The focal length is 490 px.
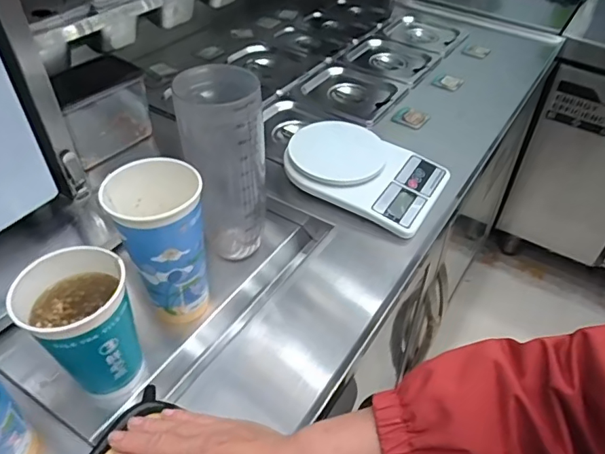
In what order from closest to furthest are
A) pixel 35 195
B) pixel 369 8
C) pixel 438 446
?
pixel 438 446
pixel 35 195
pixel 369 8

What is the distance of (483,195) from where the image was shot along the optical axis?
126.7 centimetres

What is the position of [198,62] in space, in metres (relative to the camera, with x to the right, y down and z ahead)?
(-0.198, -0.316, 0.953)

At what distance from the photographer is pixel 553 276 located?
57.26 inches

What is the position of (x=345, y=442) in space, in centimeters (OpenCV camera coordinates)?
(3.2, 15.8, 35.8)

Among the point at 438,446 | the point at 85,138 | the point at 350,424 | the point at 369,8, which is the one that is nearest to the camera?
the point at 438,446

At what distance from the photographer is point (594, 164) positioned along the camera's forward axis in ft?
3.708

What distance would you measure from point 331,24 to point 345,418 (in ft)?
2.901

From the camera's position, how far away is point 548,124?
1129mm

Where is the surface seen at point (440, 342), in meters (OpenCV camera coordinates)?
(0.379, 0.318, 1.315)

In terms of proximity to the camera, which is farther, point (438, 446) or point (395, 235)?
point (395, 235)

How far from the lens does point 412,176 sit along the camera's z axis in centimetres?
65.7

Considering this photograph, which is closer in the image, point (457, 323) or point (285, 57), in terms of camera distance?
point (285, 57)

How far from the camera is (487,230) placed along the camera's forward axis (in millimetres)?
1369

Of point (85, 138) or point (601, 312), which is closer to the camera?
point (85, 138)

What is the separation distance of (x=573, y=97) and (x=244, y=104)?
2.983ft

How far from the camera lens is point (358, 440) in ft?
1.173

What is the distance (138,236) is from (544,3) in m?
1.217

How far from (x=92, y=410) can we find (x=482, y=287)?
1.167 metres

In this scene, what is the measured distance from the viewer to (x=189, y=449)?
388mm

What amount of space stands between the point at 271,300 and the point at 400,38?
610mm

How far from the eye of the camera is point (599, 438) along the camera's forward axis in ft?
0.990

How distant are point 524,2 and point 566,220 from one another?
584mm
